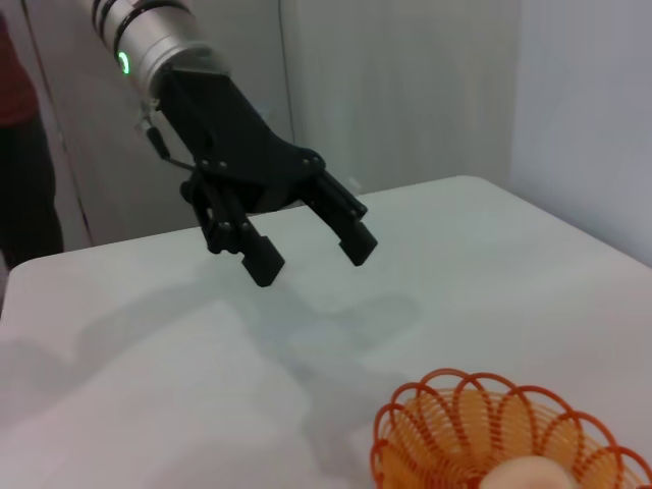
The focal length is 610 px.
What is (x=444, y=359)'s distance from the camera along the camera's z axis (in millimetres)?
514

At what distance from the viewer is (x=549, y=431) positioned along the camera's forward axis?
0.373 m

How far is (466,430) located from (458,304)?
20.7 cm

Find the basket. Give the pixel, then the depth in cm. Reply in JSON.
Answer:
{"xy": [459, 422], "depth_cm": 39.4}

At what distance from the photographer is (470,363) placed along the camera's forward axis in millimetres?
507

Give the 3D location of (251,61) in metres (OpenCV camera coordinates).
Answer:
(-0.258, -0.582, 1.951)

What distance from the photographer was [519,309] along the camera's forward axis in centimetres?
57.6

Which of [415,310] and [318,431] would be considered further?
[415,310]

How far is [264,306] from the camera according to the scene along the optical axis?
596 millimetres

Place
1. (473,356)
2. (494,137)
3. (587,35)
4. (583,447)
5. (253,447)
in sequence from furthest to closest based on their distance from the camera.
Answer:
(494,137) > (587,35) > (473,356) > (253,447) > (583,447)

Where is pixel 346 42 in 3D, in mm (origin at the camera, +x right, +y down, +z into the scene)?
(32, -469, 1423)

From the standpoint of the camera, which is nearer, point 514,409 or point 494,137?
point 514,409

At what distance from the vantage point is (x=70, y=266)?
26.97 inches

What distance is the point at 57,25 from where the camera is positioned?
5.713 ft

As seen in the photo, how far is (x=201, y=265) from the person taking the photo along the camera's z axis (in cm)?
67.4

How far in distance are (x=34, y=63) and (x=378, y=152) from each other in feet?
3.549

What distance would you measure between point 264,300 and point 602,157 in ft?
1.340

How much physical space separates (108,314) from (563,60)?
57.3 centimetres
